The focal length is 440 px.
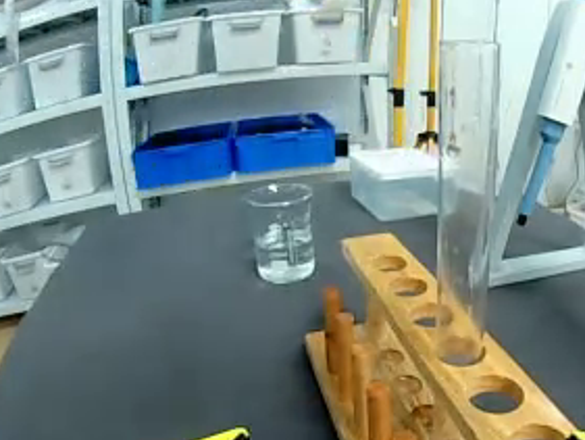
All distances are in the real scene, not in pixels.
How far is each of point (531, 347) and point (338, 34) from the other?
5.334ft

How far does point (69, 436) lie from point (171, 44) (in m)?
1.614

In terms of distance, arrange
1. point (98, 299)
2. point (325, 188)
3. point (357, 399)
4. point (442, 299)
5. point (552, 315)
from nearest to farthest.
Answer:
1. point (442, 299)
2. point (357, 399)
3. point (552, 315)
4. point (98, 299)
5. point (325, 188)

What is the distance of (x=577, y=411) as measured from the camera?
21.4cm

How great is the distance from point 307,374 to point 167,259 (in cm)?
27.8

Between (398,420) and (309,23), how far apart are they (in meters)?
1.669

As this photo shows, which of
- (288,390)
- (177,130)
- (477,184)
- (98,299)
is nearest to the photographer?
(477,184)

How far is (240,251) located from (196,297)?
0.104m

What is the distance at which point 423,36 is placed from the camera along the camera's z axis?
7.246 feet

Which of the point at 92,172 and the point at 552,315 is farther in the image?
the point at 92,172

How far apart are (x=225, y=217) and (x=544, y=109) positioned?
45.7cm

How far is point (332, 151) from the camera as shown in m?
1.806

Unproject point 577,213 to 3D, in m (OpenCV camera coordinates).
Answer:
(1.481, -0.073, 1.966)

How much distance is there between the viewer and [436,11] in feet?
5.971

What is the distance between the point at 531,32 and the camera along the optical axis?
231.6cm

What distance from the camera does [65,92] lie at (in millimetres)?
1671

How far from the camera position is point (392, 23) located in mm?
1637

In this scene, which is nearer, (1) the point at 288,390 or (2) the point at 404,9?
(1) the point at 288,390

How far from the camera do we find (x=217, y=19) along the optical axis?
1550 millimetres

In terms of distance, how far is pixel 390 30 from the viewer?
5.489 feet

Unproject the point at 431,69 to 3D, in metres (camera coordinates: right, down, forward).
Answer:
(0.615, -0.723, 1.919)

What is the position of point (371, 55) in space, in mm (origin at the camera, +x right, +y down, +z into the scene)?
(360, -846, 2117)

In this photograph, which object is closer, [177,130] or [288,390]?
[288,390]
